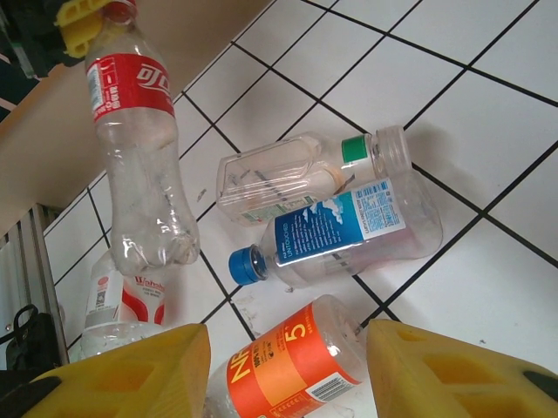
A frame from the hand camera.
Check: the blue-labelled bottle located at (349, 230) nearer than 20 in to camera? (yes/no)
yes

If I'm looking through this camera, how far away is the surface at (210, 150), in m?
0.417 m

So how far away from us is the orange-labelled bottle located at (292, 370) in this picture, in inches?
8.2 in

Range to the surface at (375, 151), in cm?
25.9 cm

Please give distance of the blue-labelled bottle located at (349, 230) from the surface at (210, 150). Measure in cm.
24.2 cm

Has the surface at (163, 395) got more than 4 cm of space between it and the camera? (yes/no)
yes

